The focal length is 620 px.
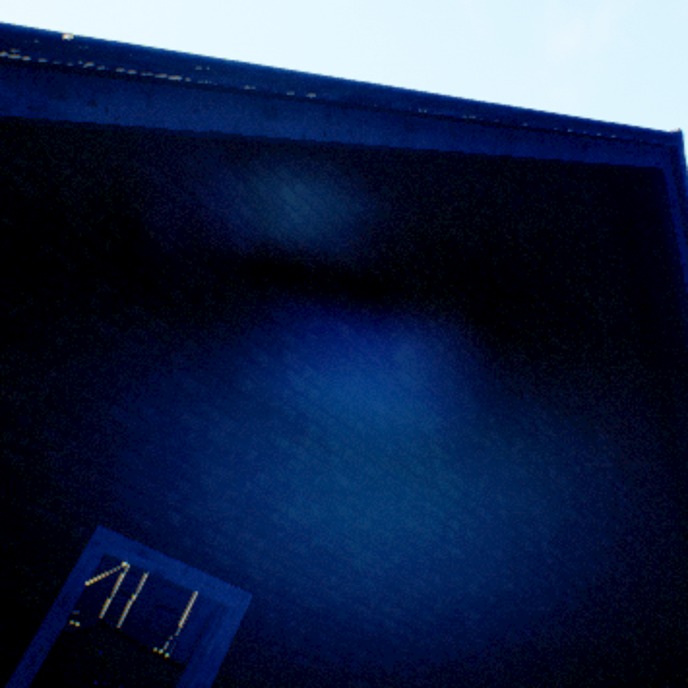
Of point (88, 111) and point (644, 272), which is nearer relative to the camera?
point (88, 111)

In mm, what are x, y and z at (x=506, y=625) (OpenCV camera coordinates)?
(1283, 2197, 5204)

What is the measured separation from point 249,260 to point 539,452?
325 centimetres

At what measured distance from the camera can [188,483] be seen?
11.2 ft

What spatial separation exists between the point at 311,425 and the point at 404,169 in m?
1.95

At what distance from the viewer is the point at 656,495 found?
269 inches

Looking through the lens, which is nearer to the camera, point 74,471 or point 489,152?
point 74,471

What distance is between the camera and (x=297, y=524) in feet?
12.8

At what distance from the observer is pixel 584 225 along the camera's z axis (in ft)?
19.7

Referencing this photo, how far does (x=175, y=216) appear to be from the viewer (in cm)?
333

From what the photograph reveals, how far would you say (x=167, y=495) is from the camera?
3352 mm

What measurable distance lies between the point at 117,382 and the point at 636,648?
234 inches

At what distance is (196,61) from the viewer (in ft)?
8.95

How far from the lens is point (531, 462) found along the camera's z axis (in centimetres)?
543

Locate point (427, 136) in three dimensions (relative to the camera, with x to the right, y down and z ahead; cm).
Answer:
(53, -132, 384)

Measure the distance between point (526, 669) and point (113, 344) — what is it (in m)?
4.33

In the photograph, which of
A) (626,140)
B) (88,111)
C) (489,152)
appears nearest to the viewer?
(88,111)

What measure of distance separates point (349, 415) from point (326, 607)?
3.86 ft

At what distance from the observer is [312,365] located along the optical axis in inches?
155

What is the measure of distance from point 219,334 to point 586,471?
403 centimetres

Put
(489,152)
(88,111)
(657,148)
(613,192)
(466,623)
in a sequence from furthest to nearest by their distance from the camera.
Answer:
1. (613,192)
2. (657,148)
3. (466,623)
4. (489,152)
5. (88,111)

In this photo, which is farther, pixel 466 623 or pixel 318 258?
pixel 466 623

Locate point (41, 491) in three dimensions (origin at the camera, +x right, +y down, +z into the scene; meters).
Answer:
(-1.42, 0.68, 2.95)
